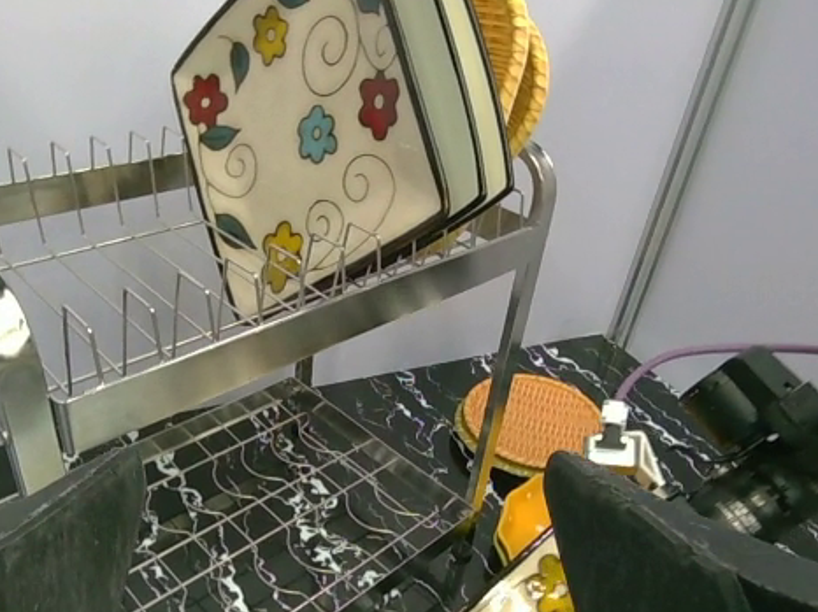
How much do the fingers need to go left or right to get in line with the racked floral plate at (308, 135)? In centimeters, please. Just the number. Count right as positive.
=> -3.3
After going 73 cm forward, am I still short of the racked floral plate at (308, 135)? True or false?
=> False.
